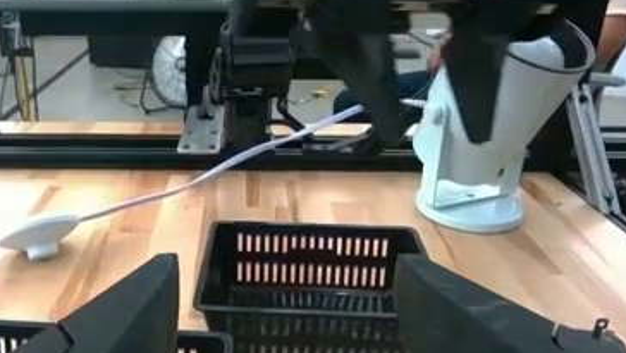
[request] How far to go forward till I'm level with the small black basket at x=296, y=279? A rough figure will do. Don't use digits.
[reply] twelve inches
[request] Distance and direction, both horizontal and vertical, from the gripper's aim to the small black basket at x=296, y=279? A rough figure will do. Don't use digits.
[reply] one inch to the right and seven inches down
